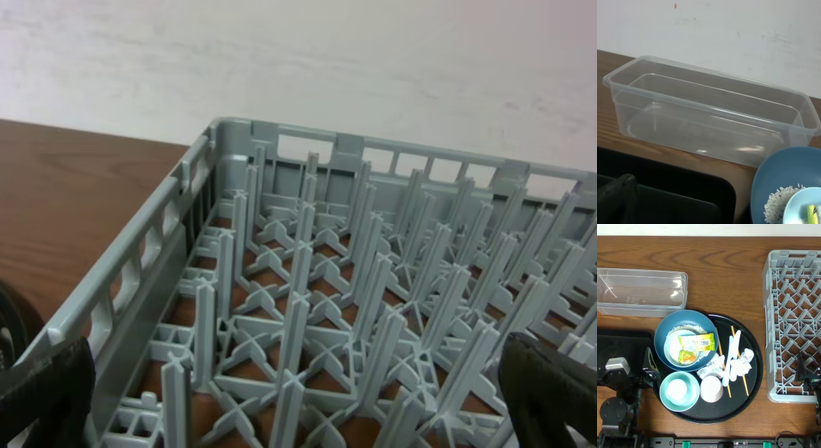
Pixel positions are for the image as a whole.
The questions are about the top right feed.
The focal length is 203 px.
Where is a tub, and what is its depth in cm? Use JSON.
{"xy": [713, 118], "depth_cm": 28.1}
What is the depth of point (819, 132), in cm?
27.6
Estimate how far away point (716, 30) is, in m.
0.54
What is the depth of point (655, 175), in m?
0.25
